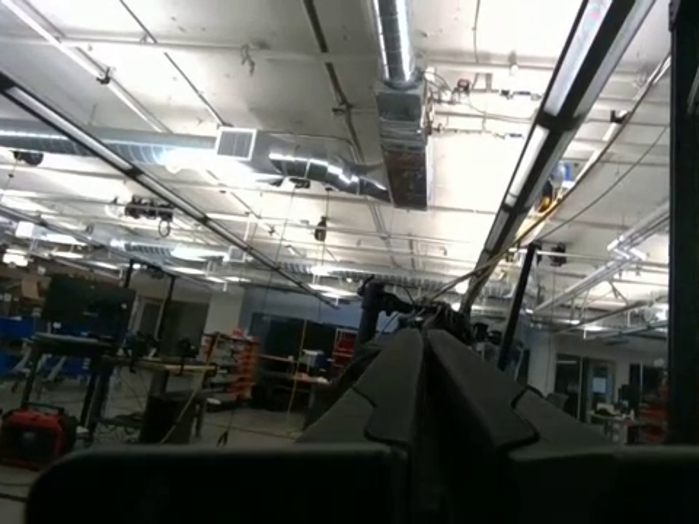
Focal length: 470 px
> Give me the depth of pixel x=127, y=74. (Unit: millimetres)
3063 millimetres.
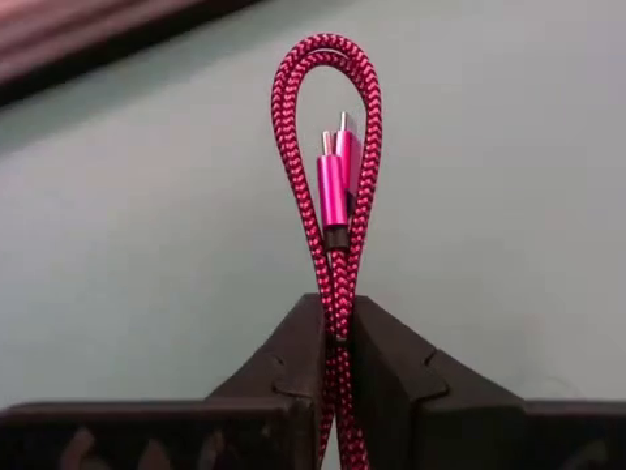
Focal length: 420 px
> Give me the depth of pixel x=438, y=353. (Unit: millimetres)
74 millimetres.
